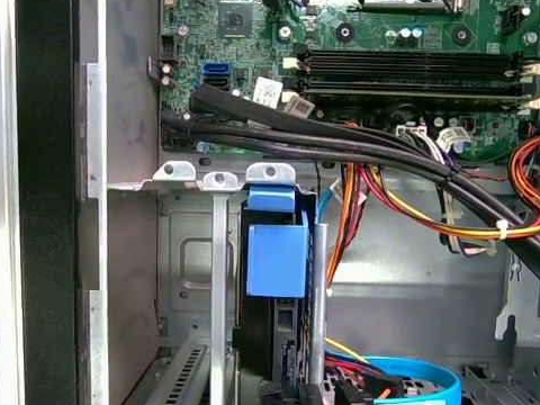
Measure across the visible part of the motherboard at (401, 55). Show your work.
Physical span ~ 24.3 cm
Opposite edges: (160, 55), (538, 55)
Apparent span = 538 - 160 = 378 px
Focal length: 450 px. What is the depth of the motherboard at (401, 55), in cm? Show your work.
Depth = focal length * physical span / apparent span = 450 * 24.3 / 378 = 28.9 cm
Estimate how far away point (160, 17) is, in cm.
29.1
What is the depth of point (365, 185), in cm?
31.2
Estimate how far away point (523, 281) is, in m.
0.256
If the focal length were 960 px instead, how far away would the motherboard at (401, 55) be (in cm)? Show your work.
Depth = focal length * physical span / apparent span = 960 * 24.3 / 378 = 61.7 cm
